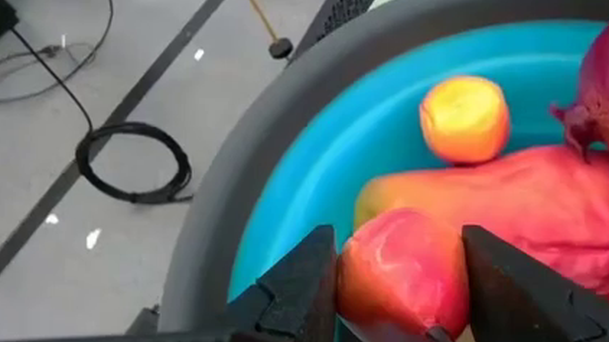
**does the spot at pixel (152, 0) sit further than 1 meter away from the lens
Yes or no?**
Yes.

